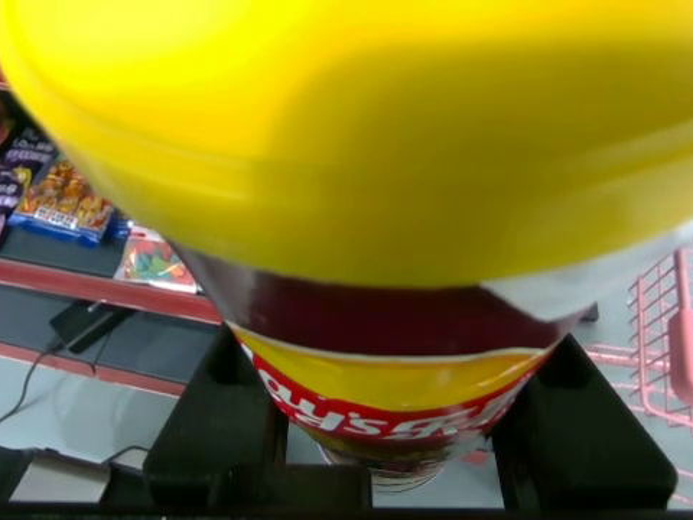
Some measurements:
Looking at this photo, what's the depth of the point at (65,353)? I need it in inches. roughly 41.5in
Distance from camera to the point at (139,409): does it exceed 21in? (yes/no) yes
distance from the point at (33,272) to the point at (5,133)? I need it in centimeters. roughly 30.2cm
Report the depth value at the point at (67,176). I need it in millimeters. roughly 747mm
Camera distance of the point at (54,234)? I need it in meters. roughly 0.721m
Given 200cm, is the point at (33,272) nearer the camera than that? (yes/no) yes
